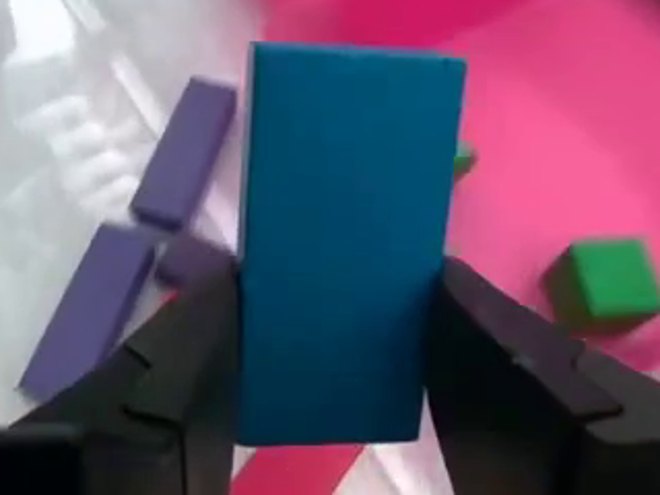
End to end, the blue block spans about 6 cm.
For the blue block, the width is 3 cm.
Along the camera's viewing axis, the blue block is 10 cm out.
